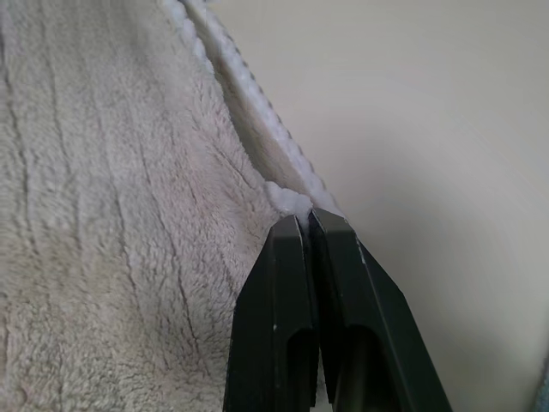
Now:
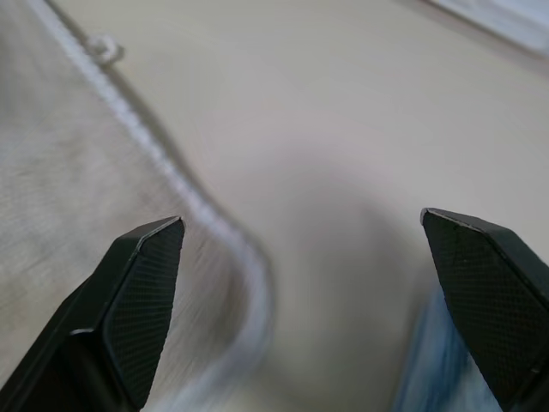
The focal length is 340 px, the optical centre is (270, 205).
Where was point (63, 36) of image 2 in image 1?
out of view
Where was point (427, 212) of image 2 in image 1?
on the gripper
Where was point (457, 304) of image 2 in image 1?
on the gripper
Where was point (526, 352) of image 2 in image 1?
on the gripper
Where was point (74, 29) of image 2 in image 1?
out of view
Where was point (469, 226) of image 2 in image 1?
on the gripper
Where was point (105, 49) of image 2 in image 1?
out of view
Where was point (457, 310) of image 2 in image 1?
on the gripper
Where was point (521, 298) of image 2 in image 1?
on the gripper
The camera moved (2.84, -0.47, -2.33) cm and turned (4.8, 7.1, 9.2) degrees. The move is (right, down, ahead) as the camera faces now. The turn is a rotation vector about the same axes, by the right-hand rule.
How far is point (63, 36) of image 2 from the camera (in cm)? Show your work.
Same point in image 1: out of view, so can't triangulate
Depth ≈ 23.4 cm
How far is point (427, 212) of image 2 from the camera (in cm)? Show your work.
Same point in image 1: it moves with the camera, so can't triangulate
Depth ≈ 10.1 cm
